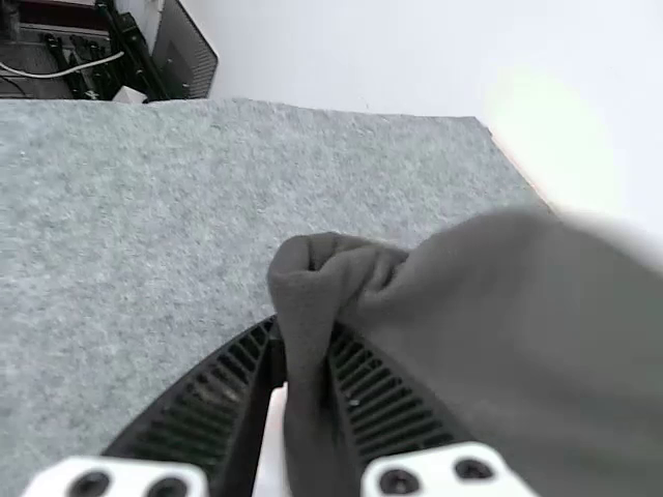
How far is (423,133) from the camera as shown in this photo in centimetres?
46.6

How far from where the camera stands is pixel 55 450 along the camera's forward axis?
0.186 meters

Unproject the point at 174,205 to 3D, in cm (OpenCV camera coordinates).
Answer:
(-8.7, -2.4, 28.2)

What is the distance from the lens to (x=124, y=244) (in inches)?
9.93

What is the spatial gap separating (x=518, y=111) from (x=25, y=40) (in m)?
1.230

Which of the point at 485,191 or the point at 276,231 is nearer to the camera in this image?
the point at 276,231

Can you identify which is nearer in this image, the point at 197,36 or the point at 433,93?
the point at 433,93

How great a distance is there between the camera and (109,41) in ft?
4.017

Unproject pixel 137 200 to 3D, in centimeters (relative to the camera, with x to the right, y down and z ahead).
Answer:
(-10.5, -2.6, 27.2)

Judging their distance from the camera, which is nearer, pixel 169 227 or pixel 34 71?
pixel 169 227

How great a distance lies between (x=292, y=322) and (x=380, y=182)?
10.81 inches

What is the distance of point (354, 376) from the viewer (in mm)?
109

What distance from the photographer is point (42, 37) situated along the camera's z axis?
1197 millimetres

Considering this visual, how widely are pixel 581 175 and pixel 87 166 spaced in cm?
44.8

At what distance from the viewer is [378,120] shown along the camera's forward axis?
444mm

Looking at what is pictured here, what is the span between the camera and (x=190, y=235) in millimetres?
274

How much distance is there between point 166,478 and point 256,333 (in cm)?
5.7

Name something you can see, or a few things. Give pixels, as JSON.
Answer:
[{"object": "dark shirt", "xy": [487, 343]}]
